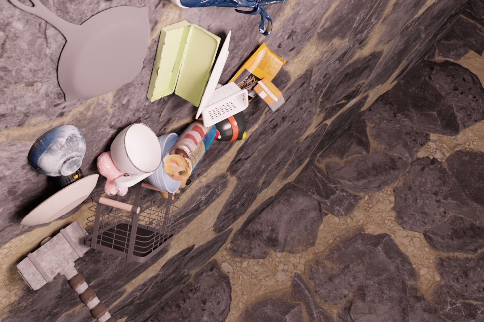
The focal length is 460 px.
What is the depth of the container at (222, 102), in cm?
117.3
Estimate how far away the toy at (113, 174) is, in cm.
104.5
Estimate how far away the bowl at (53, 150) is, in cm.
87.9
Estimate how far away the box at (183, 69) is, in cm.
94.6
